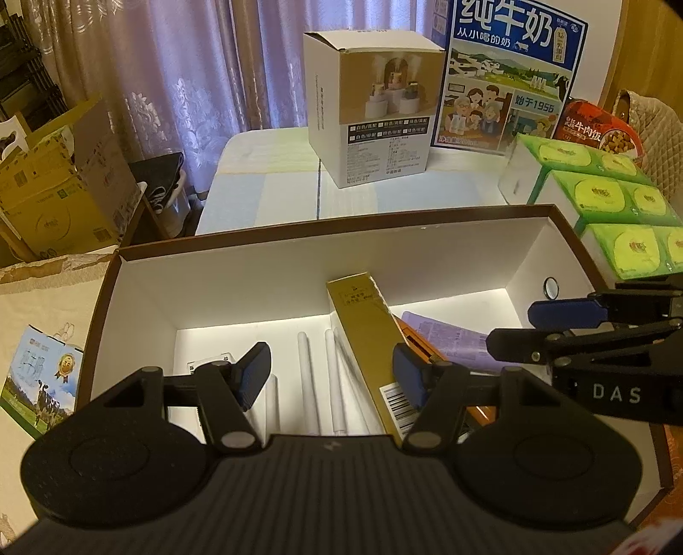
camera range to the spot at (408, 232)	214 mm
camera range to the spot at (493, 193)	401 mm
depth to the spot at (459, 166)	438 mm
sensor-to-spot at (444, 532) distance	35 mm
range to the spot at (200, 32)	922 mm
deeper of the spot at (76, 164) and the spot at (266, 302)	the spot at (76, 164)
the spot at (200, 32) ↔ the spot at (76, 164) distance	763 mm
